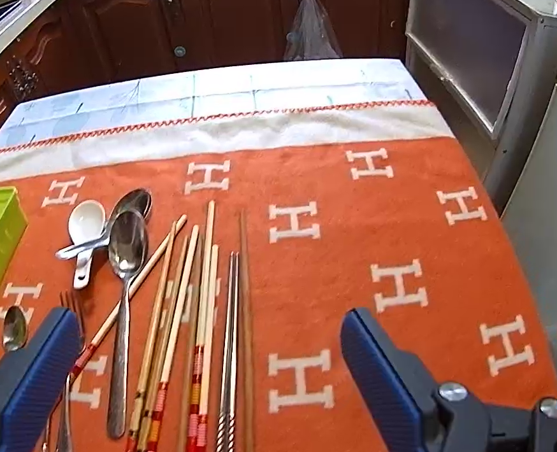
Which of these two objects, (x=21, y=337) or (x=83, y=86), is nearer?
(x=21, y=337)

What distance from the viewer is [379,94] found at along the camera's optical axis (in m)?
0.500

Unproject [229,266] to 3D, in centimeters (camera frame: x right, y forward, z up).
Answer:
(-4.1, 33.2, -3.5)

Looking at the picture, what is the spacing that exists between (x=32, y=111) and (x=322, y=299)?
55.3cm

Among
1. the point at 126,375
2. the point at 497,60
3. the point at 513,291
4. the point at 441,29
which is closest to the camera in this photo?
the point at 126,375

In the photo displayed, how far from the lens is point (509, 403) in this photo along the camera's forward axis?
0.239 m

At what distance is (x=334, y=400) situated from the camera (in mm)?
257

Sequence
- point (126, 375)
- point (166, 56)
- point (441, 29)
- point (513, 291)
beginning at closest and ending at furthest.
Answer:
point (126, 375)
point (513, 291)
point (441, 29)
point (166, 56)

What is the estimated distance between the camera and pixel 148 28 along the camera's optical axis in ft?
3.456

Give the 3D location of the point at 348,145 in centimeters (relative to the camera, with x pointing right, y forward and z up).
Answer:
(8.1, 42.7, 8.9)

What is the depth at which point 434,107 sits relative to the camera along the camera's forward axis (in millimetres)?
473

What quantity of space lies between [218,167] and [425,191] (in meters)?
0.220

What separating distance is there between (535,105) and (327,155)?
56.0cm

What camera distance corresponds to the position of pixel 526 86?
634 millimetres

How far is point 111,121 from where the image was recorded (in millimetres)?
489

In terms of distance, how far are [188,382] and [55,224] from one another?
0.235m

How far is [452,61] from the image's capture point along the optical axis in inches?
35.40

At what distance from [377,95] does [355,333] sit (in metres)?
0.449

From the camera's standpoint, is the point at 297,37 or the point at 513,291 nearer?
the point at 513,291

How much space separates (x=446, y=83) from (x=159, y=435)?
1029mm

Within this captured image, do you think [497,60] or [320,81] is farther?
[497,60]

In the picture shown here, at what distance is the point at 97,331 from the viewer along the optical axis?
287 mm

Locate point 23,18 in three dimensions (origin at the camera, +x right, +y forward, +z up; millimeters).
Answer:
(-589, 682, 500)
